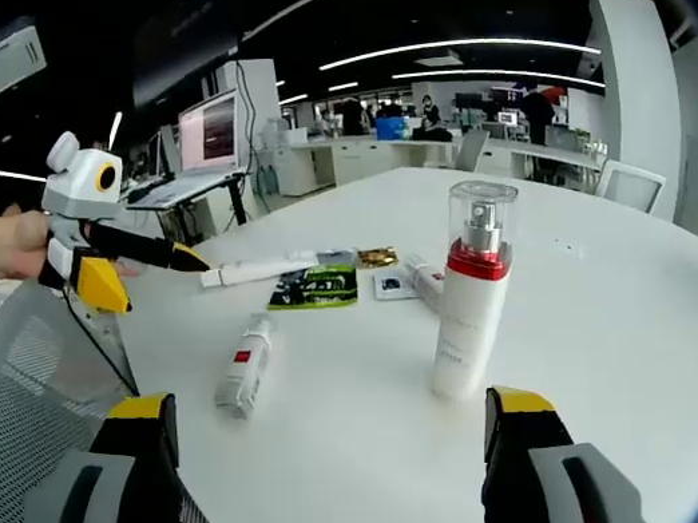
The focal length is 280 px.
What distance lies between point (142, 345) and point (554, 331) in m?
0.515

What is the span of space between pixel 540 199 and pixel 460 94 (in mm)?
5681

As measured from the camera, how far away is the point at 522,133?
3829mm

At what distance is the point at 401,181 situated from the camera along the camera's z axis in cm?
94.0

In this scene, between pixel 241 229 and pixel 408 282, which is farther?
pixel 241 229

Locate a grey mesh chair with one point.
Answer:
(14, 404)

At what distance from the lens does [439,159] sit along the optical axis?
2959 millimetres

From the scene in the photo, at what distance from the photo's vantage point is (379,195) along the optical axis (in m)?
0.785

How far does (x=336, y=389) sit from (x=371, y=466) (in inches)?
3.20

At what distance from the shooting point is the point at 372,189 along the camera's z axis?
867mm

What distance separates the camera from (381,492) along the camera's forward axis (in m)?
0.143

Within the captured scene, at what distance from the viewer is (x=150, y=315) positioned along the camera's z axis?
1.199 feet

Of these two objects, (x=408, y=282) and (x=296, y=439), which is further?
(x=408, y=282)

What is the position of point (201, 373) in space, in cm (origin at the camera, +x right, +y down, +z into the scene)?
(-15.6, 12.0, 25.6)

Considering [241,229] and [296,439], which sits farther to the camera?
[241,229]

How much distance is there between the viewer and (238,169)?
70.1cm

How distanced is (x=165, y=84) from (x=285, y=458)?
95.8cm

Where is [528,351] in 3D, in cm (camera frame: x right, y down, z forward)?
(18.4, 8.8, 23.5)
